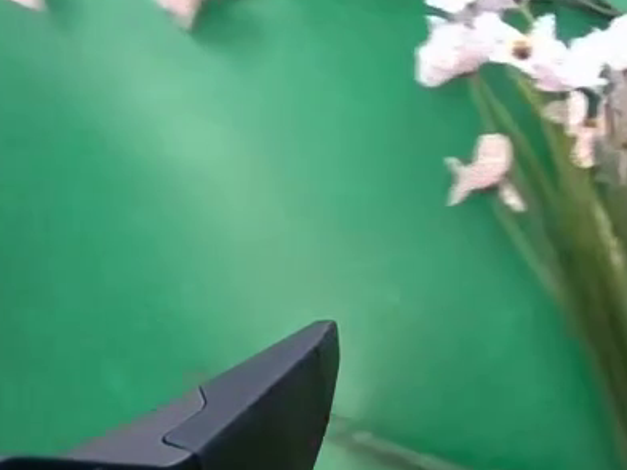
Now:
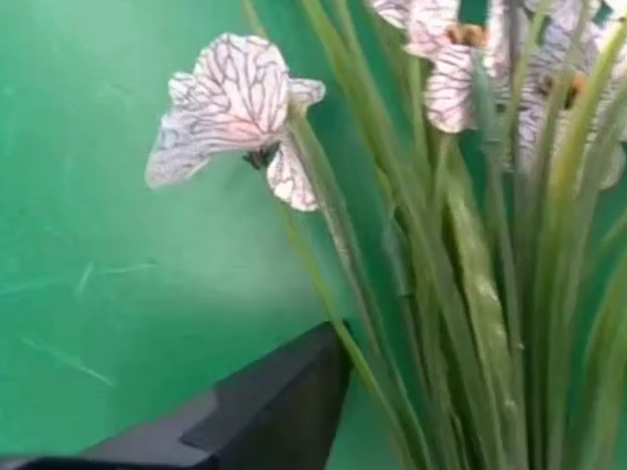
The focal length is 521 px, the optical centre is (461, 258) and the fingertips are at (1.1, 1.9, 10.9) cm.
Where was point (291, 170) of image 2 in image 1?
[513, 191]
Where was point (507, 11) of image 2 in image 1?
[607, 110]
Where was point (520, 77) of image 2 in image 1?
[616, 140]
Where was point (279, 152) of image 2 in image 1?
[505, 184]
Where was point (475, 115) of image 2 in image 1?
[599, 158]
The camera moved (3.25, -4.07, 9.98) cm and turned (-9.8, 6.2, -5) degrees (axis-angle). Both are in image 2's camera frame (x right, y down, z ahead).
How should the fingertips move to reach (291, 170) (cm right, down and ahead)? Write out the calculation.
Match in image 1: (513, 191)
Lens distortion: small
With the camera's turn undone = (513, 191) rotated by (9.8, -6.2, 5) degrees = (467, 101)
Shift in x = 467 − 291 = 176 px
Pixels from centre = 467 − 461 = 6 px
Depth = (focal length × move right − pixels from centre × move ahead) ÷ shift = (521 × 3.25 − 6 × 9.98) ÷ 176 = (1693.25 − 59.88) ÷ 176 = 1633.37 ÷ 176 = 9.3 cm
Right of the camera = (x − centre x) × depth ÷ focal length = (291 − 461) × 9.3 ÷ 521 = -3.0 cm
Down from the camera = (y − centre y) × depth ÷ focal length = (170 − 258) × 9.3 ÷ 521 = -1.6 cm
From the fingertips = (right, down, depth) − fingertips = (-3.0, -1.6, 9.3) − (1.1, 1.9, 10.9) = (-4.1, -3.5, -1.6) cm
Between the fingers? no
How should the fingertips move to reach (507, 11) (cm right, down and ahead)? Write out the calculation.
Match in image 1: (607, 110)
Lens distortion: small
With the camera's turn undone = (607, 110) rotated by (9.8, -6.2, 5) degrees = (572, 25)
Shift in x = 572 − 507 = 65 px
Pixels from centre = 572 − 461 = 111 px
Depth = (focal length × move right − pixels from centre × move ahead) ÷ shift = (521 × 3.25 − 111 × 9.98) ÷ 65 = (1693.25 − 1107.78) ÷ 65 = 585.47 ÷ 65 = 9.0 cm
Right of the camera = (x − centre x) × depth ÷ focal length = (507 − 461) × 9.0 ÷ 521 = 0.8 cm
Down from the camera = (y − centre y) × depth ÷ focal length = (11 − 258) × 9.0 ÷ 521 = -4.3 cm
From the fingertips = (right, down, depth) − fingertips = (0.8, -4.3, 9.0) − (1.1, 1.9, 10.9) = (-0.3, -6.2, -1.9) cm
Between the fingers? no
